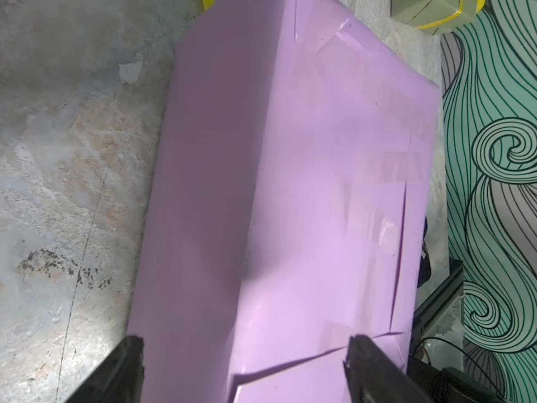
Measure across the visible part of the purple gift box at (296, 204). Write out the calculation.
Real size: about 19.0 cm
Edge pixels: (153, 183), (422, 223)
Size in the image = sqrt((422 - 153)^2 + (223 - 183)^2) = 272 px
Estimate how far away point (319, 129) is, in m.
0.135
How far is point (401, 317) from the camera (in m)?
0.187
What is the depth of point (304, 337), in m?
0.136
